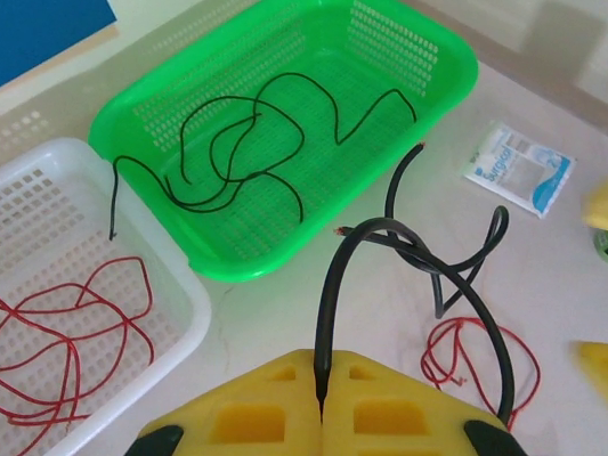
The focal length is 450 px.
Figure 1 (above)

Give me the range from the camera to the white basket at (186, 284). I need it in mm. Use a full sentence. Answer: The white basket at (186, 284) is at a depth of 358 mm.
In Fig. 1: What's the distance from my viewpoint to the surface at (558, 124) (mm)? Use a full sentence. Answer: The distance between the camera and the surface at (558, 124) comes out to 531 mm.
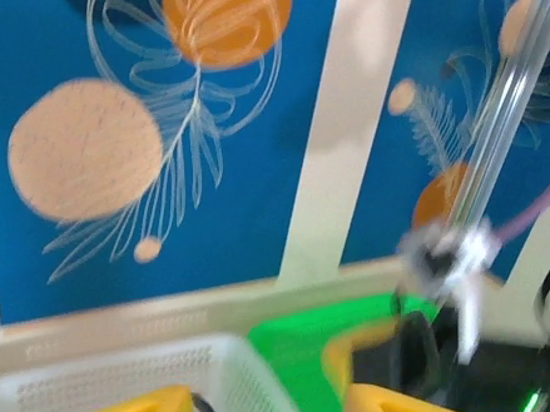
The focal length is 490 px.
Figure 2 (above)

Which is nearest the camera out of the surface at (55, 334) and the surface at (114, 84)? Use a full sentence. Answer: Between the surface at (55, 334) and the surface at (114, 84), the one closer to the camera is the surface at (114, 84).
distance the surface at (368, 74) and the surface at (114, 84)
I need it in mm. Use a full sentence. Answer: In the real scene, the surface at (368, 74) and the surface at (114, 84) are separated by 360 mm, point to point.
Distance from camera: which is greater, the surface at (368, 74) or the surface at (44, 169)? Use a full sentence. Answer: Comparing how far the surface at (368, 74) and the surface at (44, 169) are from the camera, the farther is the surface at (368, 74).
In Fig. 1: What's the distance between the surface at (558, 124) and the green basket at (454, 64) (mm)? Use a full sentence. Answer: The distance of the surface at (558, 124) from the green basket at (454, 64) is about 165 mm.
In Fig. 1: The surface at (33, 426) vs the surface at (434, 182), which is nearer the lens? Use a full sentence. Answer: Comparing the surface at (33, 426) and the surface at (434, 182), the smaller distance from the camera belongs to the surface at (33, 426).
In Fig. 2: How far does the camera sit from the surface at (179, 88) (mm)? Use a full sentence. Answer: The surface at (179, 88) has a depth from the camera of 583 mm.
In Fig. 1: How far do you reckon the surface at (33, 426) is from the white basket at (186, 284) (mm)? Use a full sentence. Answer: The surface at (33, 426) and the white basket at (186, 284) are 206 mm apart.
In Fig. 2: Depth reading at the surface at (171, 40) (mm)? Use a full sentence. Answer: The camera is separated from the surface at (171, 40) by 553 mm.
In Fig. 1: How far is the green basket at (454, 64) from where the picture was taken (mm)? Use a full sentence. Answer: Relative to the camera, the green basket at (454, 64) sits at a depth of 476 mm.
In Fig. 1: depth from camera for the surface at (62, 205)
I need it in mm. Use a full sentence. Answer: The distance between the camera and the surface at (62, 205) comes out to 473 mm.
